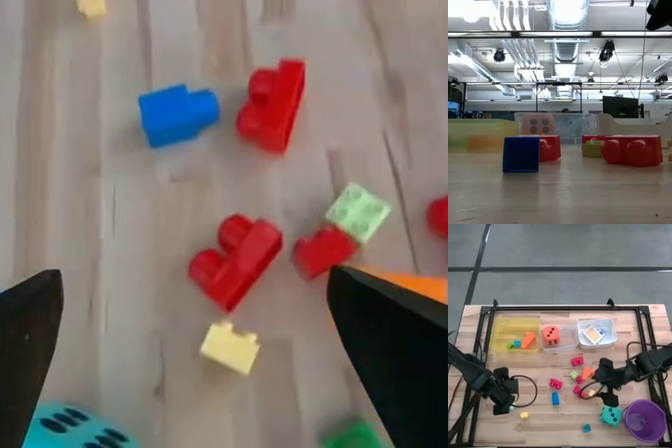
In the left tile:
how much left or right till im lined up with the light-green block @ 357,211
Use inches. 4.6 in right
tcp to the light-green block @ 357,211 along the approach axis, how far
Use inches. roughly 6.3 in
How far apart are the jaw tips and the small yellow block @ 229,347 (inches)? roughly 6.1 in
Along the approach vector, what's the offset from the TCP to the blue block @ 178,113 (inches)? roughly 8.5 in
